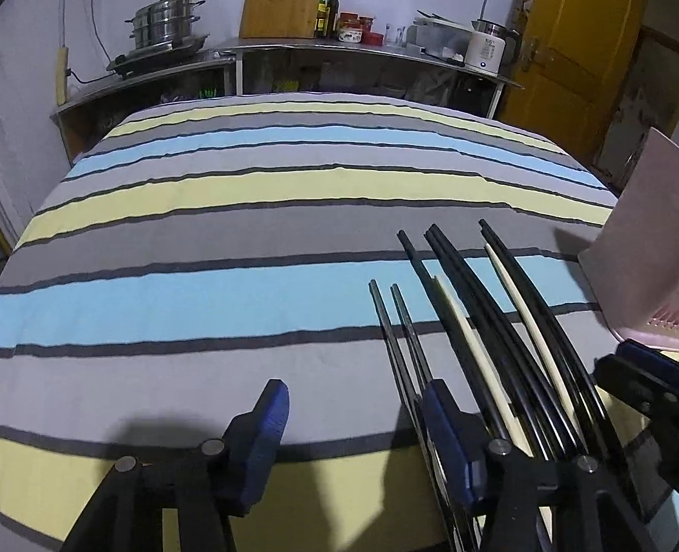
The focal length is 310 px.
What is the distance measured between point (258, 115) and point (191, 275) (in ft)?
0.843

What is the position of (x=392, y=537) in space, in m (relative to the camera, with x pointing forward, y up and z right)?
(0.085, -0.097, 0.018)

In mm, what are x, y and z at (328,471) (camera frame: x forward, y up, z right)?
(102, -74, -5)

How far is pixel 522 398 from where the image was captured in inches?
4.88

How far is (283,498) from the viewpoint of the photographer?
0.093m

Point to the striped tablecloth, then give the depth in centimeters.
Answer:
[240,286], 15.8 centimeters

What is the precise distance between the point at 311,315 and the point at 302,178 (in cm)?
12.7

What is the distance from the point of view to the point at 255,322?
145 millimetres

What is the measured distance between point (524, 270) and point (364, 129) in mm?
227

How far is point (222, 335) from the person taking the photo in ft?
0.451

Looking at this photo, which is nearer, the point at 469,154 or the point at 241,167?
the point at 241,167

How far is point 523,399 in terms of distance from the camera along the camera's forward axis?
4.86 inches

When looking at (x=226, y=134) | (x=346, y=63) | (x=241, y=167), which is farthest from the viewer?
(x=346, y=63)

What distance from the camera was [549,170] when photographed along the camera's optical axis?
34.2 cm

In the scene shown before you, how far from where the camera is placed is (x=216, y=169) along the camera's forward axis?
236 millimetres

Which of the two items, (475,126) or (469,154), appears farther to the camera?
(475,126)

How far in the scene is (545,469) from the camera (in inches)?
2.24

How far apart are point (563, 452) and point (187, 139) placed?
0.395 m
